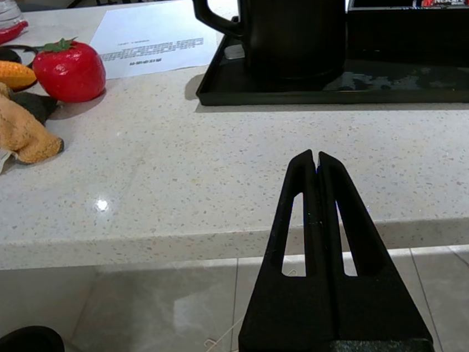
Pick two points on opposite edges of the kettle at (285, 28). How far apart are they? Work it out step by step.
Physical size ≈ 16.2 cm
Edges: (213, 28), (345, 28)
Apparent size = 345 − 213 = 132 px
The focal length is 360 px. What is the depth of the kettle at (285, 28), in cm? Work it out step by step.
Depth = focal length × physical size / apparent size = 360 × 16.2 / 132 = 44.2 cm
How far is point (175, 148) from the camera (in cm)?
37.9
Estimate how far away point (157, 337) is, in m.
1.089
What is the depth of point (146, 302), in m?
1.170
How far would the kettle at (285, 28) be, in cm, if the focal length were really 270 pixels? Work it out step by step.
Depth = focal length × physical size / apparent size = 270 × 16.2 / 132 = 33.1 cm
